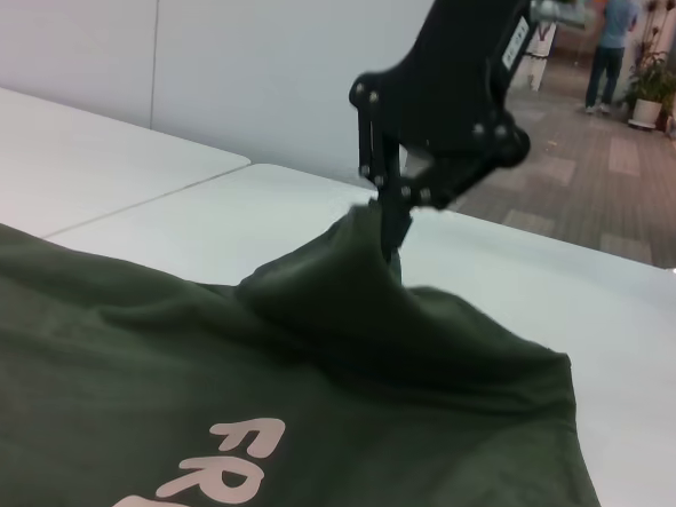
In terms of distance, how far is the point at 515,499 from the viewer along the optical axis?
1.266 ft

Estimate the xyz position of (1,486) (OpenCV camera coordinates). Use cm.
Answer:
(-16.1, 11.2, 33.2)

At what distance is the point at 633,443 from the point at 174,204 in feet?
1.649

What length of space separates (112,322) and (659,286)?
57.6 cm

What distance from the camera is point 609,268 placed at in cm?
79.7

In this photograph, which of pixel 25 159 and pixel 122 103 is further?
pixel 122 103

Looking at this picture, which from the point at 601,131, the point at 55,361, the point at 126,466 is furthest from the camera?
the point at 601,131

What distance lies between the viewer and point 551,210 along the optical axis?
12.812 ft

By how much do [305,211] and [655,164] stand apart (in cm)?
547.7

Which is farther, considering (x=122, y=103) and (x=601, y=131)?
(x=601, y=131)

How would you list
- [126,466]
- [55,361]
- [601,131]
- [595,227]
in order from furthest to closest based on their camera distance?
1. [601,131]
2. [595,227]
3. [55,361]
4. [126,466]

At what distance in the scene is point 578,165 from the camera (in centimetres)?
510.5

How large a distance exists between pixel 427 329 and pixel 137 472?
0.628 ft

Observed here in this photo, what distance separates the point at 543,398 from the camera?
472 millimetres

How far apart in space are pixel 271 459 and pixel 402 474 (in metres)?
0.075

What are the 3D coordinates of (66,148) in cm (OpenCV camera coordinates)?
(-34.2, -13.3, 88.0)

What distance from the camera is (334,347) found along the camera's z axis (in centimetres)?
46.2

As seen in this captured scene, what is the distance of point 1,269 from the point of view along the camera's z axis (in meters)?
0.538

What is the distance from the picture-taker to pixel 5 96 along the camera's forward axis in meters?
1.073

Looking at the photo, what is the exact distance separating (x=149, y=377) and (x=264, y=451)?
0.104 metres

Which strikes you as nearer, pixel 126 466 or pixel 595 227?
pixel 126 466

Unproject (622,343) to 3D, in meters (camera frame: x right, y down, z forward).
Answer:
(0.246, 0.079, 0.614)

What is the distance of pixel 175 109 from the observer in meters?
1.038
